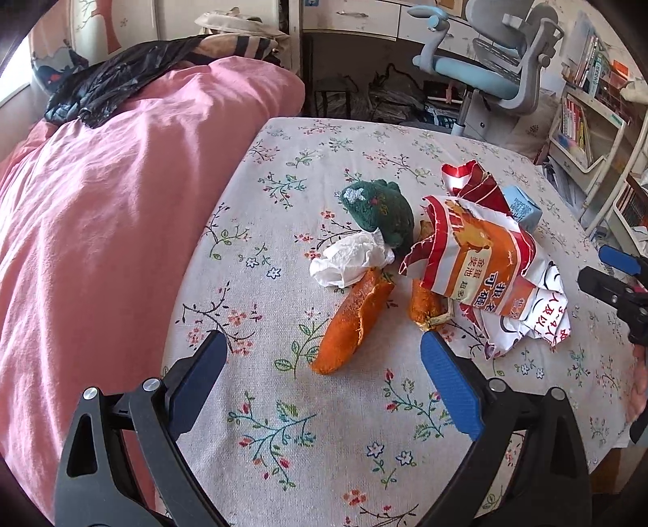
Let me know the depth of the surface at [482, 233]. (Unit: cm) 11.1 cm
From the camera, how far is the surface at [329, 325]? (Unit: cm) 13.4 cm
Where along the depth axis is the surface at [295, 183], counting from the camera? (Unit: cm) 22.7 cm
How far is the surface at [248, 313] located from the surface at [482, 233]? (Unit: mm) 141 mm
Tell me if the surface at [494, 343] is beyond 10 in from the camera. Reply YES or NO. NO
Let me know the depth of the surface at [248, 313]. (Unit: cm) 14.6 cm
